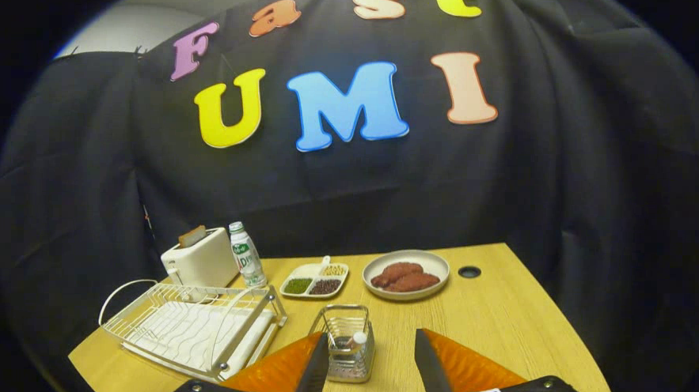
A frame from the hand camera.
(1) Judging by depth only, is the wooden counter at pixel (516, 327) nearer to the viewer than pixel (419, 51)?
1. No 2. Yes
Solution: 2
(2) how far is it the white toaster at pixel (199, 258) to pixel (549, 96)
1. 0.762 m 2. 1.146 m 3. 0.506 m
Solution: 2
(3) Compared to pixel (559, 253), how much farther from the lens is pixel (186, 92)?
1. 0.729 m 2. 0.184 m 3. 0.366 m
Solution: 2
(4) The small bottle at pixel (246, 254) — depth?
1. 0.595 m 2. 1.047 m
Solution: 1
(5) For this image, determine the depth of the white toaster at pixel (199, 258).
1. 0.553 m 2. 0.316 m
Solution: 1
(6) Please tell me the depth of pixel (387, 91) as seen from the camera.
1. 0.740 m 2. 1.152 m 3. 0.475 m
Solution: 1
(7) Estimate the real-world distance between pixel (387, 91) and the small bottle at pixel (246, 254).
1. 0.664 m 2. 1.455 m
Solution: 1
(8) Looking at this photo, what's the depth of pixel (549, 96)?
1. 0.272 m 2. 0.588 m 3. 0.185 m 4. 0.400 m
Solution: 2
